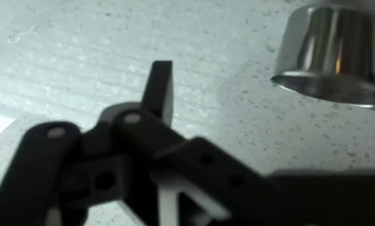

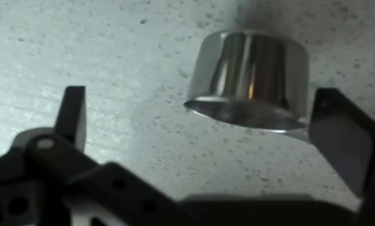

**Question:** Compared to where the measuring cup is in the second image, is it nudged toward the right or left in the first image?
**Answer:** right

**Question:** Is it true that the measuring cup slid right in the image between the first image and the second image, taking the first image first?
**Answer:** no

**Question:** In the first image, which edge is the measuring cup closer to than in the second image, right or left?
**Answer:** right

